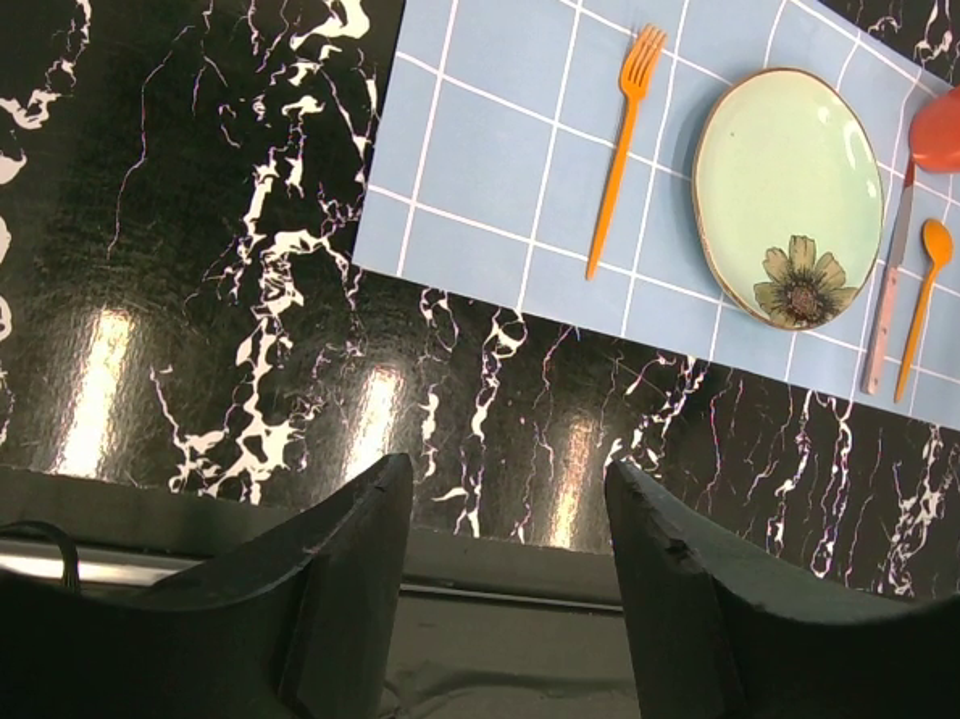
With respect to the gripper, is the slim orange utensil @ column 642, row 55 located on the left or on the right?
Right
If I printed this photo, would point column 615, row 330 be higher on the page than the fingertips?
Yes
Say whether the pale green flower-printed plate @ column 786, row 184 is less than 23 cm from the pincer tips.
No
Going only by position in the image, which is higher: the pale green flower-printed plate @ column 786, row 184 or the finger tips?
The pale green flower-printed plate @ column 786, row 184
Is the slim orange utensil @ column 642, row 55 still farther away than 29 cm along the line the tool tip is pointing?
Yes
